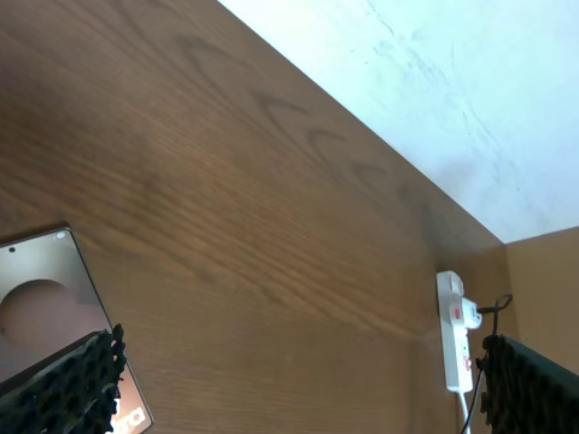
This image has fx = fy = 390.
Is the surface at <294, 415> nearer to the point the photo was taken from than the surface at <24, 207>? no
How far back from the lens is the surface at <144, 324> (m)? 0.326 m
Need depth of the surface at <434, 191> from the camera. Report lengths in m. 0.846 m
What is the true 3D distance from the surface at <402, 31> to the surface at <24, 207> (m)? 0.478 m
What's the camera depth reading for the surface at <402, 31> (m)? 0.519 m
Is the surface at <370, 304> less than 0.4 m away from where the picture was taken? no
